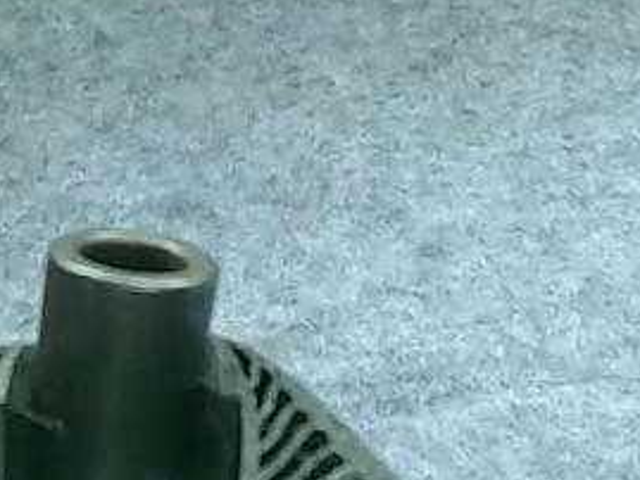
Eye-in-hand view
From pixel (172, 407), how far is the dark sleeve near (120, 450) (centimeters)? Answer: roughly 0.7 centimeters
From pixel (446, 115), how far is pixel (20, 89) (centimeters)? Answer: roughly 11.5 centimeters
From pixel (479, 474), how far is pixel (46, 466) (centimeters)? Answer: roughly 12.9 centimeters
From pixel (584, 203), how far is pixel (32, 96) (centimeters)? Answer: roughly 14.5 centimeters
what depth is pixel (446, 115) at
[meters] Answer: 0.286 meters, roughly.
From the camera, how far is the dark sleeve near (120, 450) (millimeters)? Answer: Its depth is about 110 millimeters.
